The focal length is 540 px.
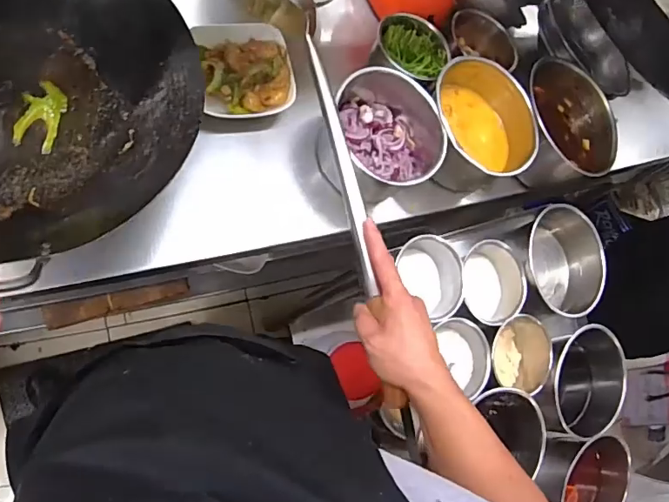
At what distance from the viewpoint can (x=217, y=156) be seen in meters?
0.735

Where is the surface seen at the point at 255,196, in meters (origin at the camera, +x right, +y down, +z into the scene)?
(-0.114, -0.079, 0.767)

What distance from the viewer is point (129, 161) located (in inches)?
20.68

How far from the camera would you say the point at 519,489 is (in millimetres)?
435

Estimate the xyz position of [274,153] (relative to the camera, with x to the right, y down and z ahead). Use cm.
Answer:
(-8.4, -14.0, 76.2)

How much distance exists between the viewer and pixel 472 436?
464 millimetres

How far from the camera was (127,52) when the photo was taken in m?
0.566

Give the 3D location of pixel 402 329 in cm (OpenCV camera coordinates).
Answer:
(6.6, 7.2, 49.7)

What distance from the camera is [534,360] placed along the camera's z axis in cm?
89.6

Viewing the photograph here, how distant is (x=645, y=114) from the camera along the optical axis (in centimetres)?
99.7

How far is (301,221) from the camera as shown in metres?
0.801

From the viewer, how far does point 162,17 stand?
0.557m
